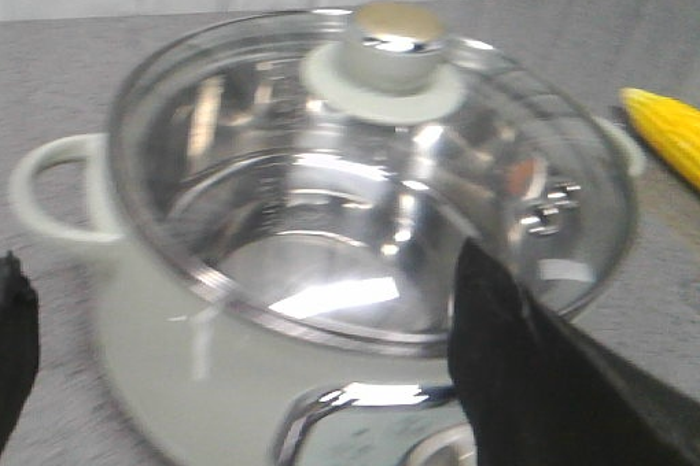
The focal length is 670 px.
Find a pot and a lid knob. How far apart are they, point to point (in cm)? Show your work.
Pot: pixel (297, 167), depth ≈ 41.2 cm
Lid knob: pixel (394, 40), depth ≈ 26.6 cm
Offset in the image plane ≈ 6.0 cm
Depth offset = 41.2 - 26.6 = 14.6 cm
Straight-line distance = √(offset in the image plane² + depth offset²) = √(6.0² + 14.6²) = 15.8 cm
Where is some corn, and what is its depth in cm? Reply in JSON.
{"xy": [666, 122], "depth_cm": 55.6}
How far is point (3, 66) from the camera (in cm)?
57.5
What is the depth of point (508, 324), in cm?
9.3
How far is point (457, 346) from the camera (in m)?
0.107
